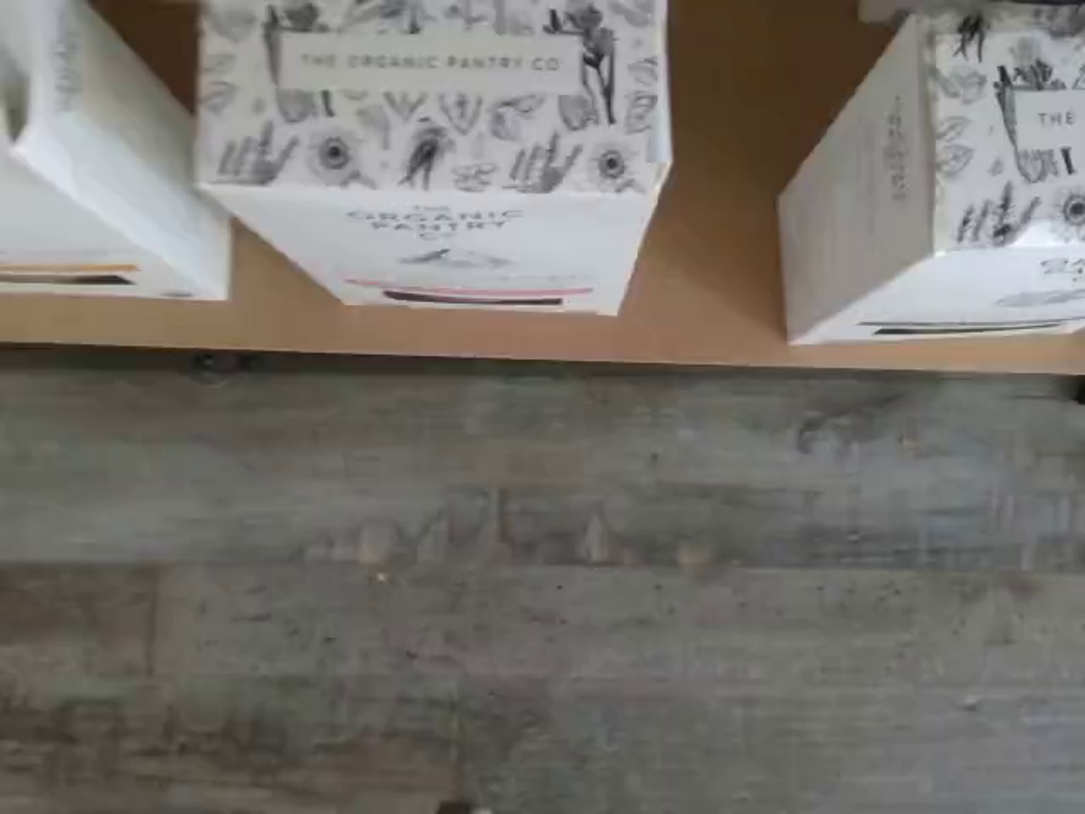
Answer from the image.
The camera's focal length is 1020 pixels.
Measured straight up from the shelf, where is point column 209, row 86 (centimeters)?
18.3 cm.
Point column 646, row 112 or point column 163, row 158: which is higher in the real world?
Point column 646, row 112.
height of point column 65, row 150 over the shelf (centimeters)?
15.7 cm.
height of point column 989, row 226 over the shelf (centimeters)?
18.4 cm.
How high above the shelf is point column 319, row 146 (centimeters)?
18.4 cm.
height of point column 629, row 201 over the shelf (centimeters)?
17.6 cm.
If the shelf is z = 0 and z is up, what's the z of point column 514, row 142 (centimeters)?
18.5 cm.
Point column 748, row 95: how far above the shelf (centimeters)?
0.0 cm.
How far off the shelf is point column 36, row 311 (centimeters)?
0.0 cm.
